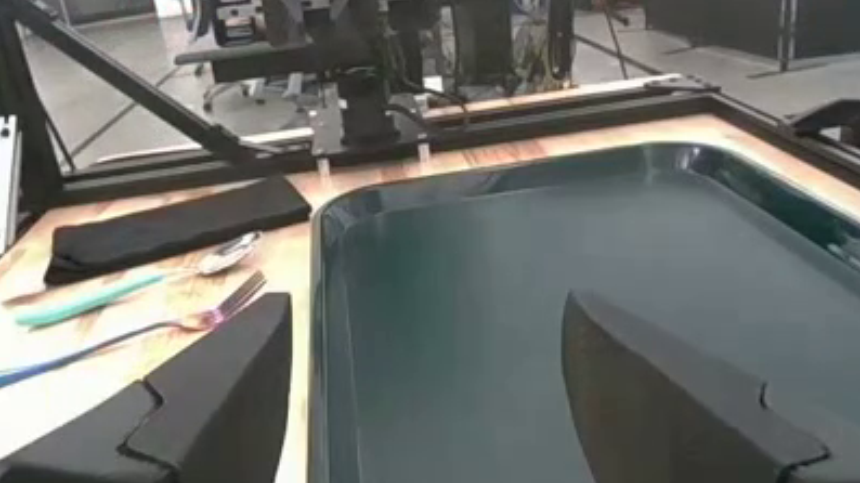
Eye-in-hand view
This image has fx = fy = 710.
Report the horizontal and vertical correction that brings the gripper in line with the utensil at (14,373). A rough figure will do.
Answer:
23 centimetres to the left, 21 centimetres down.
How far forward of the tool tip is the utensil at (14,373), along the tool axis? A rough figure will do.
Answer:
About 29 centimetres.
